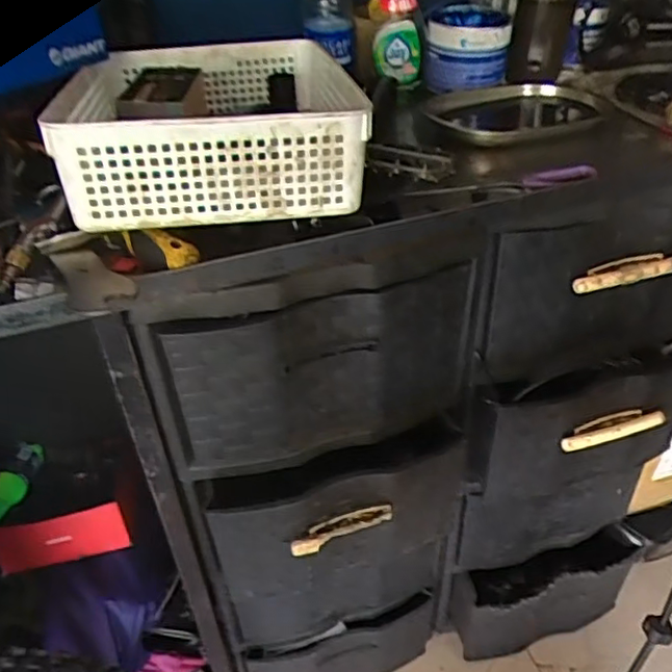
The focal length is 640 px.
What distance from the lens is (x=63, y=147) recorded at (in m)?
0.453

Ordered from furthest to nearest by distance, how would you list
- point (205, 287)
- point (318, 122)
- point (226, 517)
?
point (226, 517) > point (205, 287) > point (318, 122)

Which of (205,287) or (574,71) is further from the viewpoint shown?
(574,71)

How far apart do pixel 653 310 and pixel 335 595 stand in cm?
56.5

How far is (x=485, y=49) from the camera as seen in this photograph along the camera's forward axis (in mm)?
781

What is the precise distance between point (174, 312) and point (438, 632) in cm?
86.7

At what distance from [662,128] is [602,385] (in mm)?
310

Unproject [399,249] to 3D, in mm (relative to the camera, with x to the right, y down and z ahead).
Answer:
(57, -77, 569)

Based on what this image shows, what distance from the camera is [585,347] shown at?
77.2cm

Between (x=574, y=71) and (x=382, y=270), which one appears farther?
(x=574, y=71)

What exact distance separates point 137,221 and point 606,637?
1058 mm

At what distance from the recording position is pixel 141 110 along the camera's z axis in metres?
0.533

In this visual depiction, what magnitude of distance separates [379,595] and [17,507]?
56.7 centimetres

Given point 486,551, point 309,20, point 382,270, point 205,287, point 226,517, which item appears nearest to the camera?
point 205,287

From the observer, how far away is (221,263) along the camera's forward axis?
505mm

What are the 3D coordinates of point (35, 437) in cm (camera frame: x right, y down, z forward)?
(-50.3, 17.0, 107.6)

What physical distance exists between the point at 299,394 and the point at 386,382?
9.5 centimetres

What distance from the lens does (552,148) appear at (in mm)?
706

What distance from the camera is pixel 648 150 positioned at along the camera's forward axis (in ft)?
2.564

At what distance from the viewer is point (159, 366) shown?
1.887 feet

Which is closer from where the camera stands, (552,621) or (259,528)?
(259,528)

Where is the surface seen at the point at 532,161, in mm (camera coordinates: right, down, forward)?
(214, -190, 699)

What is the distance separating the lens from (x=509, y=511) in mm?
930
